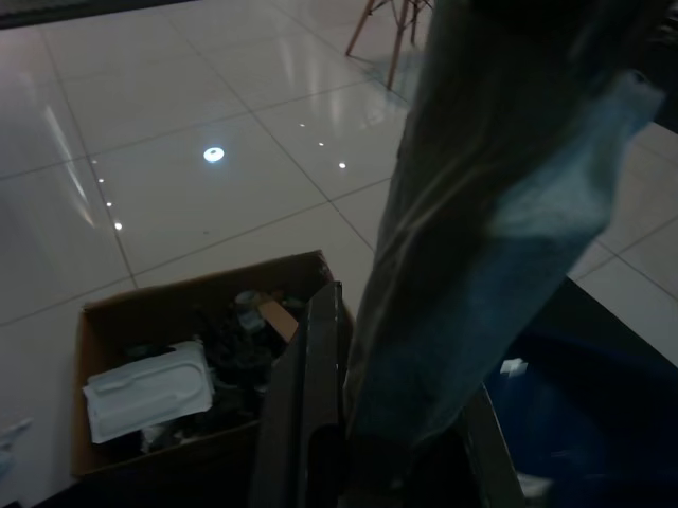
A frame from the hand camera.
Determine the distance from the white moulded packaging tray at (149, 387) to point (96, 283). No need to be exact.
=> 16 inches
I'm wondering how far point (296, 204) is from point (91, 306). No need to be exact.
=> 22 inches
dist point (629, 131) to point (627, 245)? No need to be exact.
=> 49 inches
